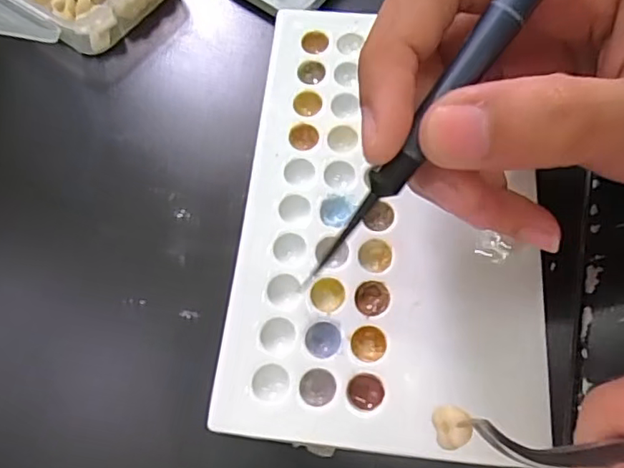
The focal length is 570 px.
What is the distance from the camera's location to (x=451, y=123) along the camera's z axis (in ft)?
0.387

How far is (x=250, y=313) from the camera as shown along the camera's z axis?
0.562ft

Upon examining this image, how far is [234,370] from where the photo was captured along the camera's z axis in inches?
6.52

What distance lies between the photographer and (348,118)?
0.198m

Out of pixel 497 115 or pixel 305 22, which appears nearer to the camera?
pixel 497 115

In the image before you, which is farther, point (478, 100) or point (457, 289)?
point (457, 289)

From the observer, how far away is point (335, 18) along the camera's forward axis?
8.33 inches

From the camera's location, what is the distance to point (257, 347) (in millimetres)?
167

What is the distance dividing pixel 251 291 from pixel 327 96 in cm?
7.5

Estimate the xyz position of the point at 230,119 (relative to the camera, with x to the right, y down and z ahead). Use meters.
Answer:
(-0.089, -0.124, 0.621)

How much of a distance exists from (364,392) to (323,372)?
0.52 inches

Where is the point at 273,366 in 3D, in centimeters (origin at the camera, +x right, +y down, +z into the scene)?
(-1.1, 3.8, 16.5)

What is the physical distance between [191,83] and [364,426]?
49.9 centimetres

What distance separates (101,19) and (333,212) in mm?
121

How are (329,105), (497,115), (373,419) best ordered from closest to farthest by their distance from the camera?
(497,115)
(373,419)
(329,105)

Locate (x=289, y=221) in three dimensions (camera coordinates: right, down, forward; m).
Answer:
(-0.007, -0.004, 0.182)

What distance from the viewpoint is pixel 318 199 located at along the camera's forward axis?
184 mm

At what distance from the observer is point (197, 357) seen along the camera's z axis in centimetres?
78.4

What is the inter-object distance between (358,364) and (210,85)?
0.485m

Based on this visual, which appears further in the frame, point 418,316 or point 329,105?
point 329,105

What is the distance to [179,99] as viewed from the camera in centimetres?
59.8

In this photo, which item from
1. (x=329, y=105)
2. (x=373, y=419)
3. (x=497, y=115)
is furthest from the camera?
(x=329, y=105)

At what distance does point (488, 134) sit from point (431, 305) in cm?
6.8
